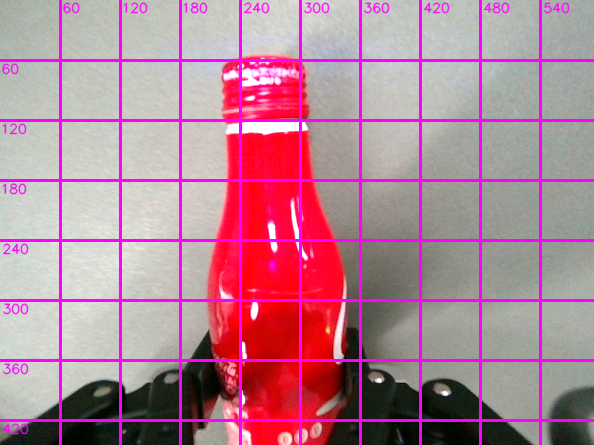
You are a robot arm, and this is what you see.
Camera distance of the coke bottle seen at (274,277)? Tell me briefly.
105 mm.
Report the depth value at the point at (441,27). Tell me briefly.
Looks like 131 mm.
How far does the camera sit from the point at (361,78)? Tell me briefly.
It's roughly 136 mm from the lens.
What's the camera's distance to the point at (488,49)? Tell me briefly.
I'd estimate 133 mm.
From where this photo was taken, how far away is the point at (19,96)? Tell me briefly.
About 140 mm from the camera.
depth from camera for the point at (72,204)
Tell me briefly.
Estimated at 150 mm.
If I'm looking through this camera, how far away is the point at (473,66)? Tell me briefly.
The depth is 134 mm.
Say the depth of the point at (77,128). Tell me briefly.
The depth is 142 mm.
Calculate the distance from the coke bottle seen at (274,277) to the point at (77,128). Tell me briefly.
About 105 mm, straight-line.
